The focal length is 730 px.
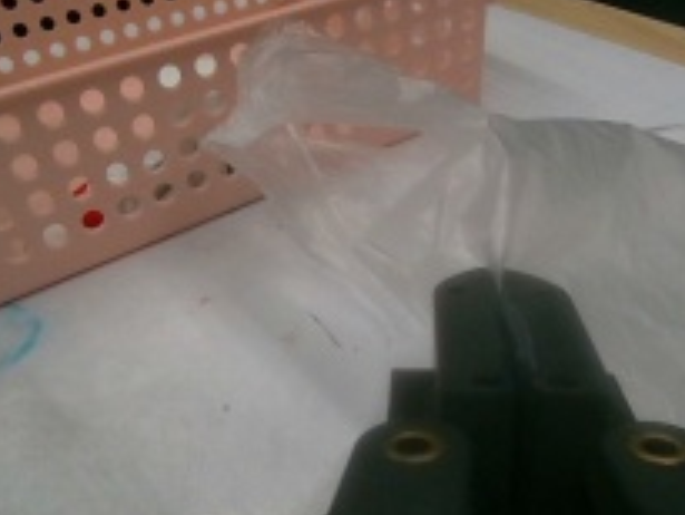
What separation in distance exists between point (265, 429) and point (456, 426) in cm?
16.5

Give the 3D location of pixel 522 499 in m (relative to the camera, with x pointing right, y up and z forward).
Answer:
(0.020, -0.026, 0.076)

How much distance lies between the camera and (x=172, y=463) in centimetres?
22.8

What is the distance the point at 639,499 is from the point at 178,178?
27.7 cm

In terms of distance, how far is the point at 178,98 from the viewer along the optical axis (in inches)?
11.70

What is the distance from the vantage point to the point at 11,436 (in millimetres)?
247

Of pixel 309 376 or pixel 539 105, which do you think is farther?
pixel 539 105

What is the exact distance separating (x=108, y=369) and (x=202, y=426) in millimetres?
48

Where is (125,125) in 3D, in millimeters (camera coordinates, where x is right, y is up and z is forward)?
(-80, 49, 290)

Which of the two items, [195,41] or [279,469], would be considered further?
[195,41]

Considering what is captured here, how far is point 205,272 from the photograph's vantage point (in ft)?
1.003

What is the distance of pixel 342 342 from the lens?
0.262 metres

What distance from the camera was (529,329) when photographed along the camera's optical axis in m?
0.089

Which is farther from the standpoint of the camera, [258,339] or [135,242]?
[135,242]

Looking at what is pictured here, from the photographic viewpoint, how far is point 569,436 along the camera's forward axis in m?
0.074

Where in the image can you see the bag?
(566, 195)

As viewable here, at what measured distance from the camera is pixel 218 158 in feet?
1.053
